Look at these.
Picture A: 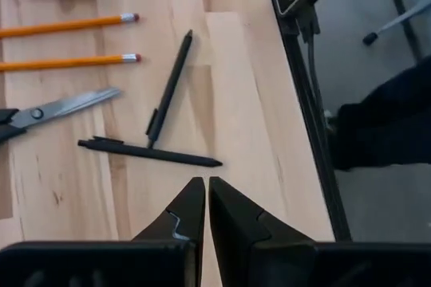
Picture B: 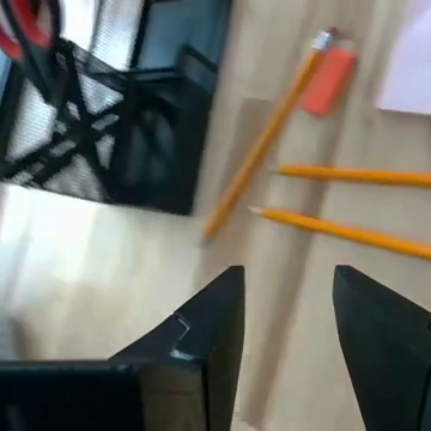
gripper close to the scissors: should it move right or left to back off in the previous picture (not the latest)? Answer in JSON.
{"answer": "right"}
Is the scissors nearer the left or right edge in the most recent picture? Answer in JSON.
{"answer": "left"}
